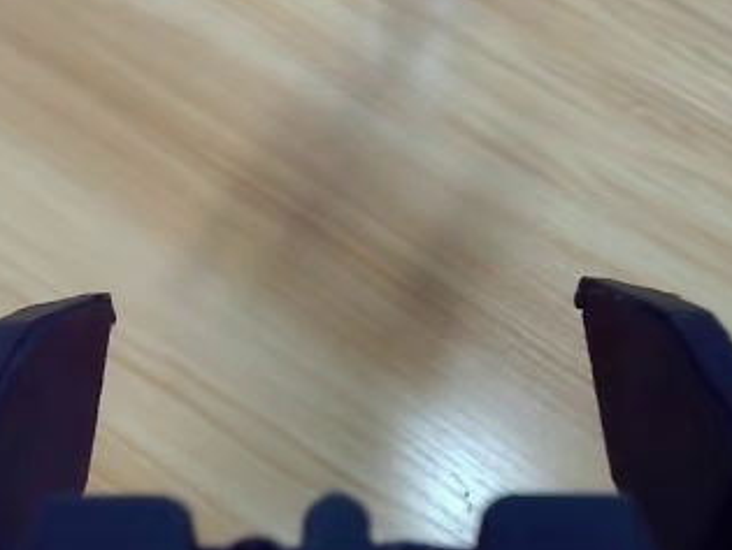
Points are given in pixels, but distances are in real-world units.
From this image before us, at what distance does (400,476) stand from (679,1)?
213 millimetres

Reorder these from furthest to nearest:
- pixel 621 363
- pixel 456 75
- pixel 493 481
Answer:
pixel 456 75 > pixel 493 481 > pixel 621 363

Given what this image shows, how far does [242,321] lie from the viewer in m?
0.269

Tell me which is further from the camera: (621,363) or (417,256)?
(417,256)

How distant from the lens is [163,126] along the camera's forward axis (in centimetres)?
27.9

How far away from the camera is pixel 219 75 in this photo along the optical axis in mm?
281

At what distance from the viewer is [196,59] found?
0.927ft

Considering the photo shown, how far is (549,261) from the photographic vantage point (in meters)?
0.270

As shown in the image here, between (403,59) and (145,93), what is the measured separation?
104 mm

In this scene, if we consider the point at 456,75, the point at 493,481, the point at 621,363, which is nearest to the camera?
the point at 621,363

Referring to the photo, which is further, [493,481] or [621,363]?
[493,481]

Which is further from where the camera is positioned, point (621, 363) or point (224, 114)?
point (224, 114)

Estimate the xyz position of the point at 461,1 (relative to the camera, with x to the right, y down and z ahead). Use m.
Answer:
(0.037, -0.107, 0.283)

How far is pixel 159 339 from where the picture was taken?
0.268 m

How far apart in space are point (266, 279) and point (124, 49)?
0.110 m

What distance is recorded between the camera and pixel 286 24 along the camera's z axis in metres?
0.283

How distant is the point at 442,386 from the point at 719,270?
11.3 centimetres

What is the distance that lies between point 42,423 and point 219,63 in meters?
0.218

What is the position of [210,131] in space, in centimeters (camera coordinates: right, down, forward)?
(-6.2, -5.7, 27.9)

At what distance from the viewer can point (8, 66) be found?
11.17 inches

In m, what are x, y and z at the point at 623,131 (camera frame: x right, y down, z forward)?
(0.099, -0.055, 0.275)

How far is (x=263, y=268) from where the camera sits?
271mm

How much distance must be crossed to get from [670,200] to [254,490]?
0.194 m
